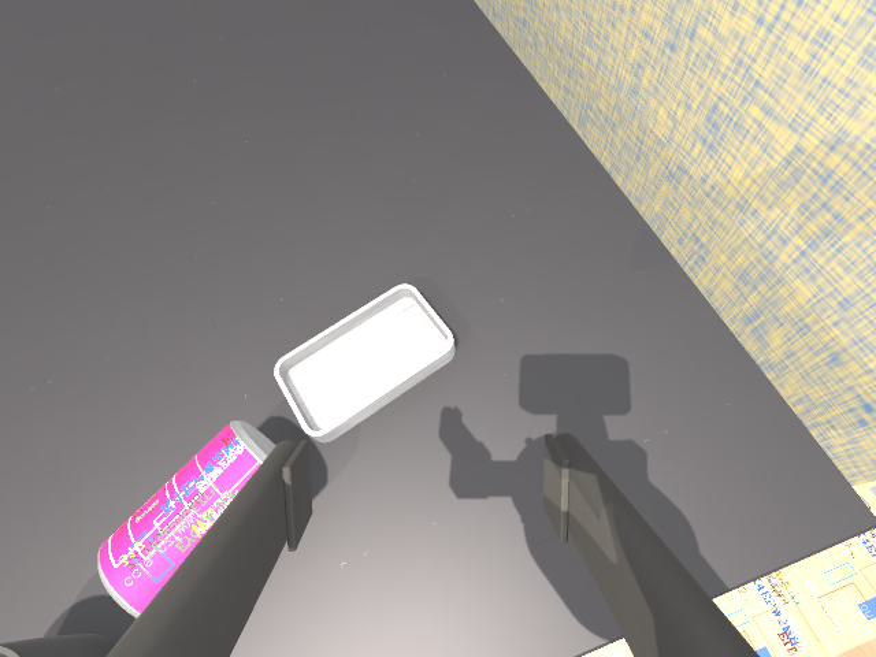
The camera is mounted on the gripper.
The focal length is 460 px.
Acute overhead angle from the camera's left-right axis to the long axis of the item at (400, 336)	34 degrees
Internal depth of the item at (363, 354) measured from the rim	0.016 m
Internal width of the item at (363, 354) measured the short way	0.071 m
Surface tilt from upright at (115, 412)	90 degrees
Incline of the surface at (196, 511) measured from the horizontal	13 degrees
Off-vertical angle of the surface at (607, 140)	0 degrees
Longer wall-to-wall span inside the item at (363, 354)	0.129 m
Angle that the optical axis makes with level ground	62 degrees
